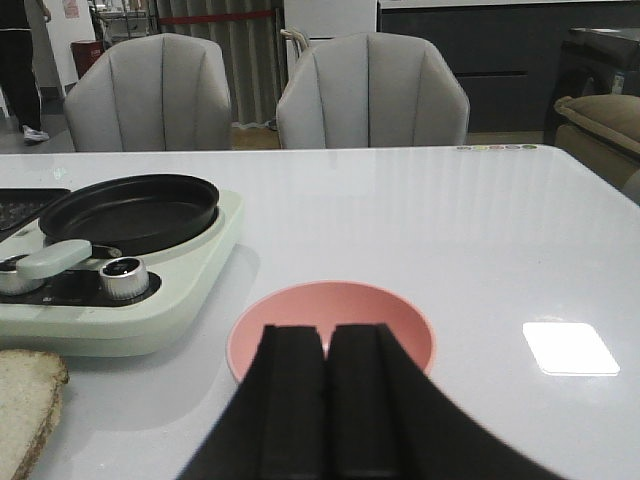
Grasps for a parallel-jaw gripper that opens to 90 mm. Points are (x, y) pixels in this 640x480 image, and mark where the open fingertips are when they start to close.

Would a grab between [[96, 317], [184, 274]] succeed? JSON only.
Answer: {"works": false, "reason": "slips"}

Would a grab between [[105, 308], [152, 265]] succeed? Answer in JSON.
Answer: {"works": true}

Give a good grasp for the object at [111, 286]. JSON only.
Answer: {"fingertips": [[87, 294], [162, 276]]}

